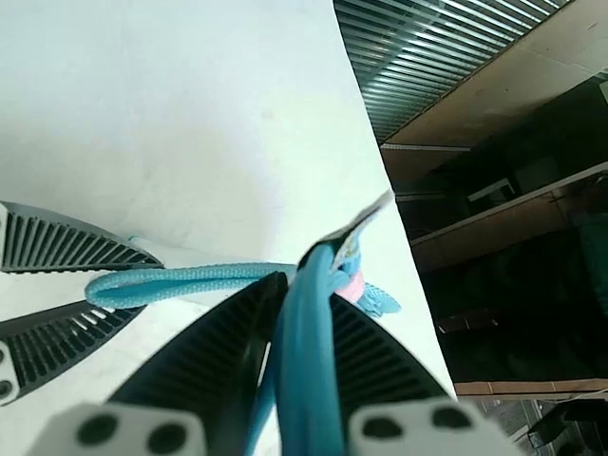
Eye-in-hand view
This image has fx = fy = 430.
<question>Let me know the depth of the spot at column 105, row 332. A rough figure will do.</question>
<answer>18 cm.</answer>
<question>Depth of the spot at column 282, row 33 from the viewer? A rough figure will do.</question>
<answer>55 cm.</answer>
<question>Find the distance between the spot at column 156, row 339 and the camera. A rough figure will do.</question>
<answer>34 cm.</answer>
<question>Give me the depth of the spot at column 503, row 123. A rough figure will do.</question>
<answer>166 cm.</answer>
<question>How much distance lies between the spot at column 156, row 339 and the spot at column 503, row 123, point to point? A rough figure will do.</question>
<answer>164 cm.</answer>
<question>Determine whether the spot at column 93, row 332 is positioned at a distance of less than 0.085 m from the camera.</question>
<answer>No.</answer>
